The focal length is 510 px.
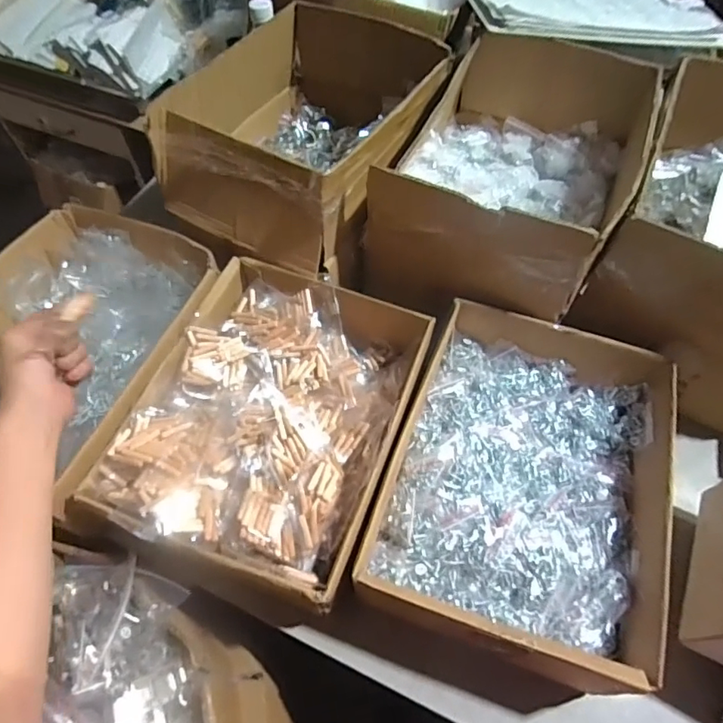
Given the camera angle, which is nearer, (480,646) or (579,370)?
(480,646)

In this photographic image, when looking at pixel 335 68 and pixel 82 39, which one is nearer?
pixel 335 68

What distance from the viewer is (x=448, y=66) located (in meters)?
0.637

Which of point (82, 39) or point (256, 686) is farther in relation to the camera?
point (82, 39)

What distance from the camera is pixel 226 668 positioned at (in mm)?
488

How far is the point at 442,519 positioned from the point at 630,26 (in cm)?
65.1

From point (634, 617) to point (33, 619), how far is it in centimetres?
45.3

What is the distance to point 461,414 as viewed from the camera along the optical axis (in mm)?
544

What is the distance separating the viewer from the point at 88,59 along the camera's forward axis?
3.215ft

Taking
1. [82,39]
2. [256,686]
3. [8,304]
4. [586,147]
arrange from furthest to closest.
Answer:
1. [82,39]
2. [586,147]
3. [8,304]
4. [256,686]

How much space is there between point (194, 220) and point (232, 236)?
0.190 ft

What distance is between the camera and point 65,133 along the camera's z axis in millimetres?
1147

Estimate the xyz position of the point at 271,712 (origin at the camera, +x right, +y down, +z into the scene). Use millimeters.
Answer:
(-98, 385, 561)

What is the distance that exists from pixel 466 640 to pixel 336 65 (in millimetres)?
764

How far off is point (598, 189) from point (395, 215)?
262mm

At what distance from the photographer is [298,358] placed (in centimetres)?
55.2

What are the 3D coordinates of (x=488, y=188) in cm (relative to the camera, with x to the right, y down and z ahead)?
(16.4, -22.3, 66.1)

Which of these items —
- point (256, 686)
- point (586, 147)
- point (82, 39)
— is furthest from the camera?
point (82, 39)

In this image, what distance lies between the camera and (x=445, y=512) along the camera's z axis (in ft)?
1.593

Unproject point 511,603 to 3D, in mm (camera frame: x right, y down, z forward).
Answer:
(134, 217, 458)

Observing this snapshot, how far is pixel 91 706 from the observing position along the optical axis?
409mm

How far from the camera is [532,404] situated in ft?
1.901

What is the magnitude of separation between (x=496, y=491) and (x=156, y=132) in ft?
1.759
